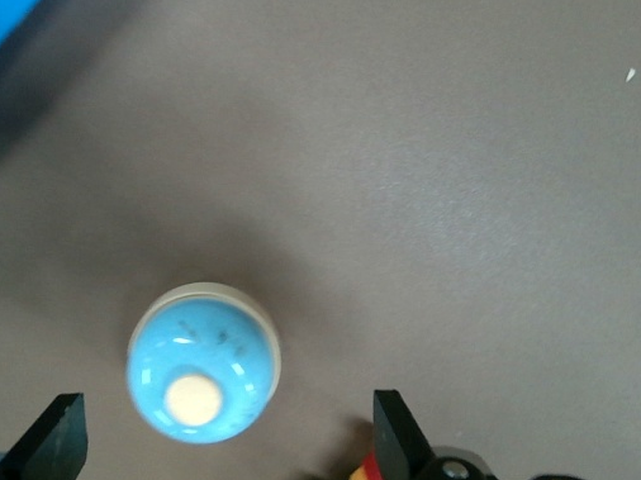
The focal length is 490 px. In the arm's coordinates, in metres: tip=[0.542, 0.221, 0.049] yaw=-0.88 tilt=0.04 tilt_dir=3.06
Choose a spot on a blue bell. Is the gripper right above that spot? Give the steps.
Blue bell: at (200, 360)
Going straight down, the gripper lands at: (232, 377)
Offset right in the picture ≈ -0.012 m
Offset up in the picture ≈ 0.006 m
Picture right, in the arm's axes = (cos(yaw), sin(yaw)) = (cos(-0.88), sin(-0.88)) = (0.637, -0.771)
Picture up, in the arm's axes = (-sin(yaw), cos(yaw)) = (0.771, 0.637)
Move = offset right * picture right + offset up * picture up = -0.012 * (0.637, -0.771) + 0.006 * (0.771, 0.637) = (-0.003, 0.013) m
Goal = tip + move = (0.542, 0.221) + (-0.003, 0.013) = (0.539, 0.234) m
Length of the move = sqrt((-0.003)^2 + 0.013^2) = 0.013 m
Lined up (within 0.02 m)? 0.013 < 0.02, so yes
